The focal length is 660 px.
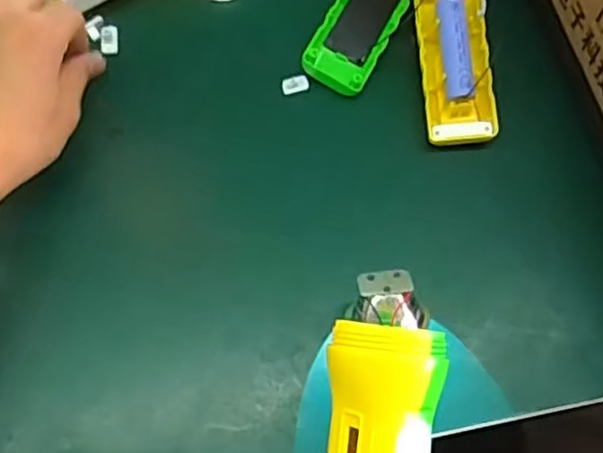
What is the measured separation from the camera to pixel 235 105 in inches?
17.08

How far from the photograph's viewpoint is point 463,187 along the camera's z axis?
1.345 feet

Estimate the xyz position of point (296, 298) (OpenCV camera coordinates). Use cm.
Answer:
(-0.3, 4.3, 39.4)

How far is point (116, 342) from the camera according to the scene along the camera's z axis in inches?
14.78

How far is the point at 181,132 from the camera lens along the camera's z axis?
0.424 m

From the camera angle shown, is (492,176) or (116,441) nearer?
(116,441)

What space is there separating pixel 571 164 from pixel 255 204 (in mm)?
197

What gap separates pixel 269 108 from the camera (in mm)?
431

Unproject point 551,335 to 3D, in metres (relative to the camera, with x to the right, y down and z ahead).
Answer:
(0.144, 0.063, 0.378)

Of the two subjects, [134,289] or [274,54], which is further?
[274,54]

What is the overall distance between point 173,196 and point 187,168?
2.1 centimetres

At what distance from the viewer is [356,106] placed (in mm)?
425

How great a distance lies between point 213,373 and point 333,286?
8.7 cm

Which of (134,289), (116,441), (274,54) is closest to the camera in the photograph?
(116,441)

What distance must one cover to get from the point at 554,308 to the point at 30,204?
1.031ft

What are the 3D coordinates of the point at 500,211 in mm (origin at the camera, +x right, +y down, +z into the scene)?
(122, -9, 402)

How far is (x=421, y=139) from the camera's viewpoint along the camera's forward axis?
41.7 centimetres

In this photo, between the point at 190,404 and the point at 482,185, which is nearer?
the point at 190,404

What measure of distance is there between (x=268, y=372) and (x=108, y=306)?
0.327 feet

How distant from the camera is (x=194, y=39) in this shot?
1.488 feet

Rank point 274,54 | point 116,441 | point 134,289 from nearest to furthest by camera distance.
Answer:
point 116,441
point 134,289
point 274,54

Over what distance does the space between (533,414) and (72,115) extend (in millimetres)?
305

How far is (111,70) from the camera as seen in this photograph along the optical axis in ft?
1.425
